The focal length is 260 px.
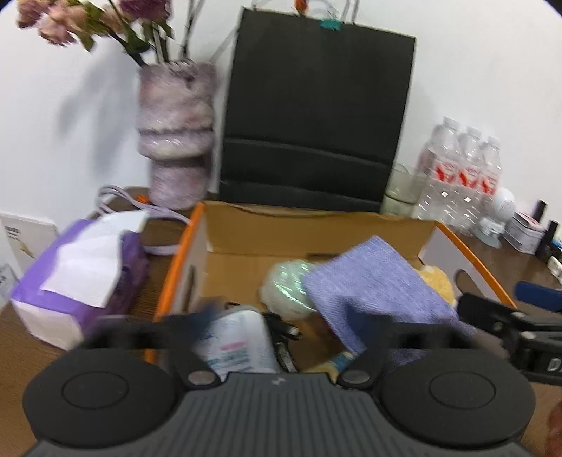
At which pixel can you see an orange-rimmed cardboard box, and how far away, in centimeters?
(179, 256), 20.8 centimeters

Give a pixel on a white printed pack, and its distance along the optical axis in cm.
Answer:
(239,345), 16.6 cm

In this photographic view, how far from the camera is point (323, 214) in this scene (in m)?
0.315

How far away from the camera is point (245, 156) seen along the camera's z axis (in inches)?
14.50

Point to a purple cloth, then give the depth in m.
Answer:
(372, 285), 0.217 m

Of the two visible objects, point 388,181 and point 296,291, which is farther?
point 388,181

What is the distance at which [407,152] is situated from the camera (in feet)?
1.506

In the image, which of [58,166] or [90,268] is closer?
[90,268]

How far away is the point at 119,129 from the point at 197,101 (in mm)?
257

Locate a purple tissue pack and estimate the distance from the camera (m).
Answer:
[77,277], 0.165 m

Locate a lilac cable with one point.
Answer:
(163, 211)

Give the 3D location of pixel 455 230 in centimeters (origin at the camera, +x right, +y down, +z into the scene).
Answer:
(39.8, -1.4, 49.7)

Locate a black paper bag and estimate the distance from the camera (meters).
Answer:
(316, 116), 0.339 meters

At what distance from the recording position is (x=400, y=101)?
1.000 ft

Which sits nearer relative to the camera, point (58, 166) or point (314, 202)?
point (314, 202)

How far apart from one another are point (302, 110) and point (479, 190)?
1.328ft

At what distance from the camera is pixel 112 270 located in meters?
0.184

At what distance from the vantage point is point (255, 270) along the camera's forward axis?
0.319 metres

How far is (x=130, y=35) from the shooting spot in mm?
252

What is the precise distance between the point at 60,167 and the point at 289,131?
61.7 cm

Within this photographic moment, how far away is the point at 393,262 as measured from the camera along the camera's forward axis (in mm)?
231

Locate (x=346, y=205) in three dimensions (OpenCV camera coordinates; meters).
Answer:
(0.104, -0.049, 0.397)

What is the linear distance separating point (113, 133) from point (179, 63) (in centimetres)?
28.2
